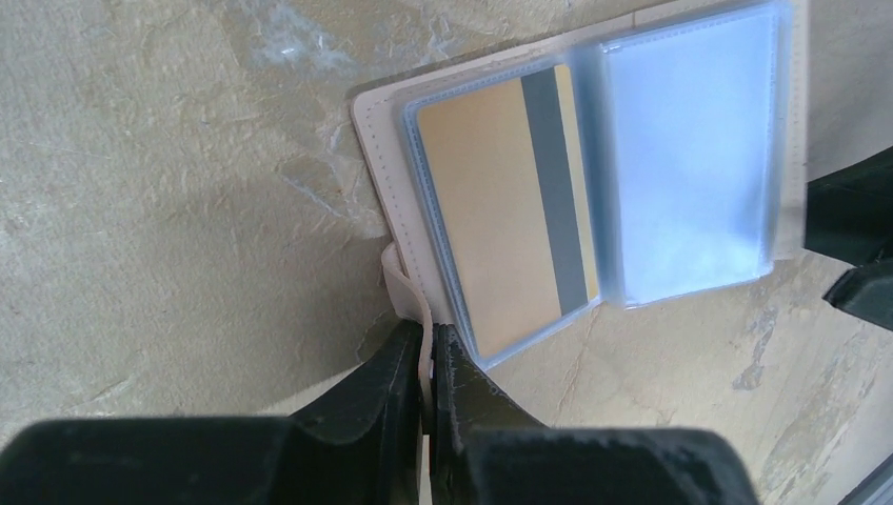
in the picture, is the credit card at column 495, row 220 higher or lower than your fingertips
higher
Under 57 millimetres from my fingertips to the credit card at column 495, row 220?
yes
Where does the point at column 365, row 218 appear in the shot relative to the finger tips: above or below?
above
